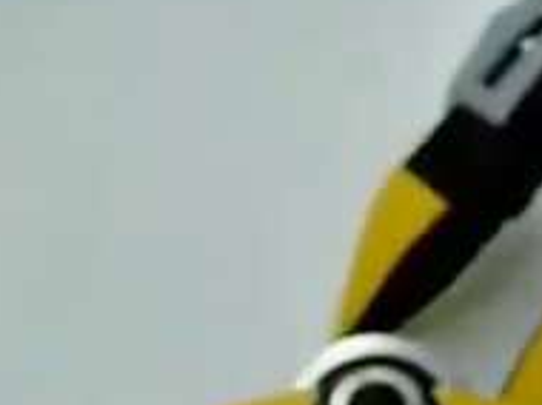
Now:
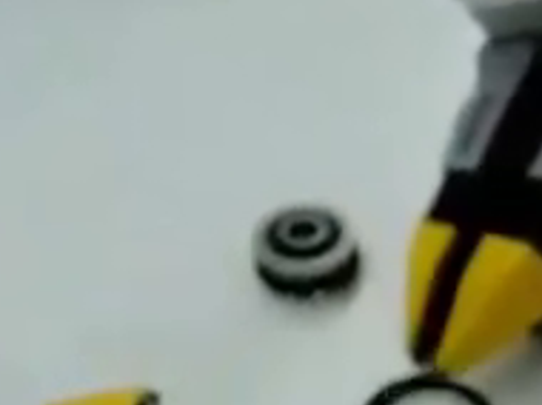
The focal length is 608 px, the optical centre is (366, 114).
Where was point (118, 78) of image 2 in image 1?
[62, 62]
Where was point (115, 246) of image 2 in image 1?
[55, 385]
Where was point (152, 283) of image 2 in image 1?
out of view
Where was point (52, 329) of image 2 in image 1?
out of view
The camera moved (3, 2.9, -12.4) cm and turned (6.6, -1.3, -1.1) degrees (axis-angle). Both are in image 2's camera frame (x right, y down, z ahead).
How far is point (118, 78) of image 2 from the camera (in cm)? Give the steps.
In image 1: (62, 62)
Lens distortion: too large to triangulate
Depth ≈ 40.7 cm
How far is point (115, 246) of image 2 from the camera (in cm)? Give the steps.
In image 1: (55, 385)
Lens distortion: too large to triangulate
Depth ≈ 25.8 cm
